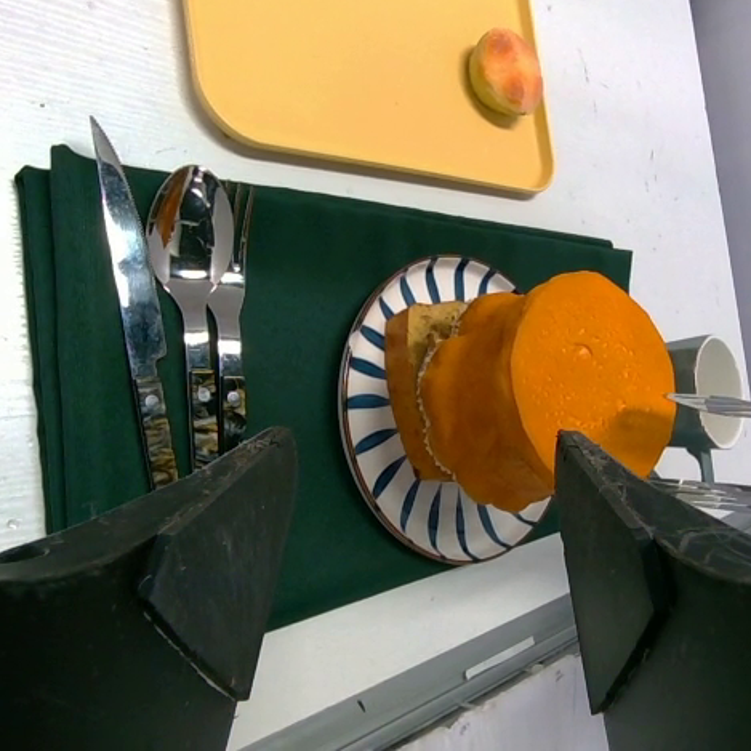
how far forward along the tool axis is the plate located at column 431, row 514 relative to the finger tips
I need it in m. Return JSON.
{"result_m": 0.100}
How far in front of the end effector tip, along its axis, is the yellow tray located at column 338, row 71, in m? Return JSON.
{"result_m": 0.324}
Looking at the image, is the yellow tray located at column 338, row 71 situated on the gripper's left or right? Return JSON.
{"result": "left"}
